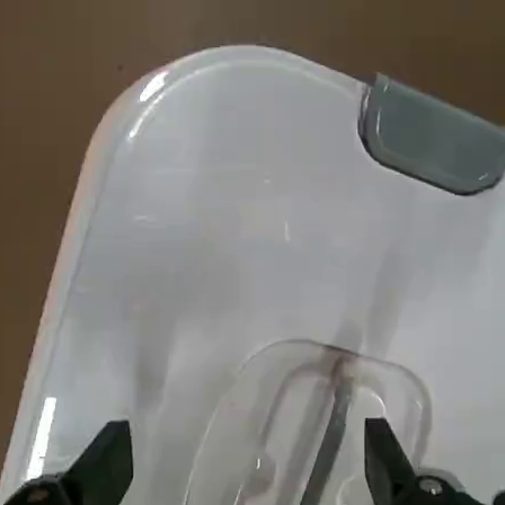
Query: How much up or down, in end-effector terms, separates the jaws' aim from the grey clip at (425, 138) (cm)? Number only. Count down as positive.
Result: -10.4
Query: Which way is the grey clip at (425, 138), left or right of the gripper jaws?
Result: right
Query: What's the camera depth reading for the grey clip at (425, 138) (cm)? Number only.
Result: 16.6
